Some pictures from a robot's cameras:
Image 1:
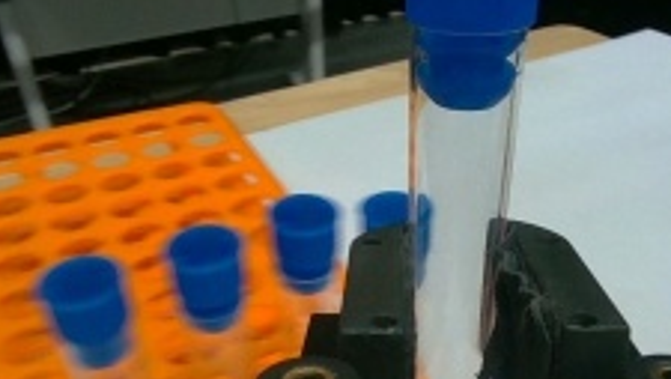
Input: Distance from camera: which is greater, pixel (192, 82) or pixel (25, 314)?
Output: pixel (192, 82)
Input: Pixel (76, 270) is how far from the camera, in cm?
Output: 13.0 cm
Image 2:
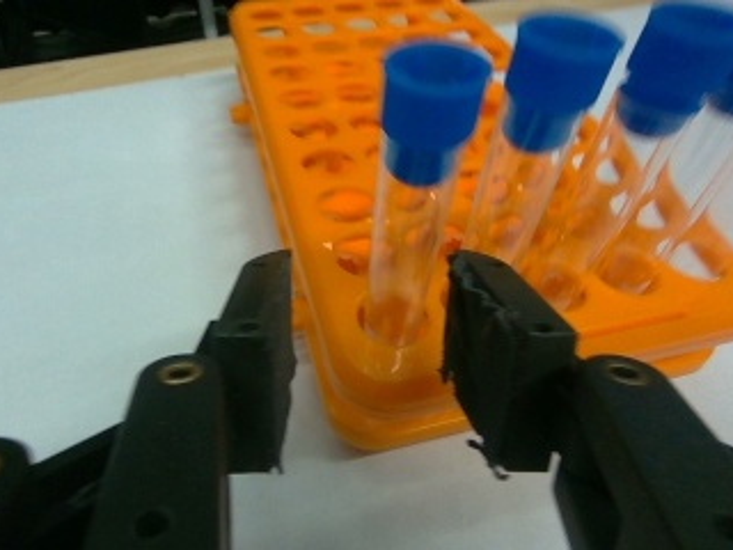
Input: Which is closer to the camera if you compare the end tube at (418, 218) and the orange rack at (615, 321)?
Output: the end tube
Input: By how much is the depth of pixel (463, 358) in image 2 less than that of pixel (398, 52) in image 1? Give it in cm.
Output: 220.9 cm
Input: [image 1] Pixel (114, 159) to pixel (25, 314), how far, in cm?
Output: 10.8 cm
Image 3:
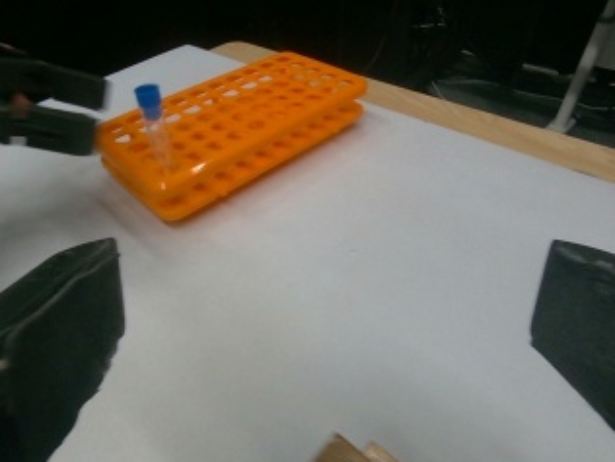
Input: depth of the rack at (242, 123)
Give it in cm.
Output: 35.8 cm
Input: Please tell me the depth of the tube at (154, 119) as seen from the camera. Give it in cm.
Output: 27.6 cm
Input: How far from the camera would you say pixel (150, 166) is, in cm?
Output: 31.3 cm
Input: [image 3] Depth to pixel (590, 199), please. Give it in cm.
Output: 35.4 cm
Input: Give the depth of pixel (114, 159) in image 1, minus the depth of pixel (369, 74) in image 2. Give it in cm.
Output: 10.1 cm
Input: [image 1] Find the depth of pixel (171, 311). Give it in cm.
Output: 22.1 cm
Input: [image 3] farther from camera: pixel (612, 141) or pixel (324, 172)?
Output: pixel (612, 141)
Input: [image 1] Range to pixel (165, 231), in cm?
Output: 26.0 cm
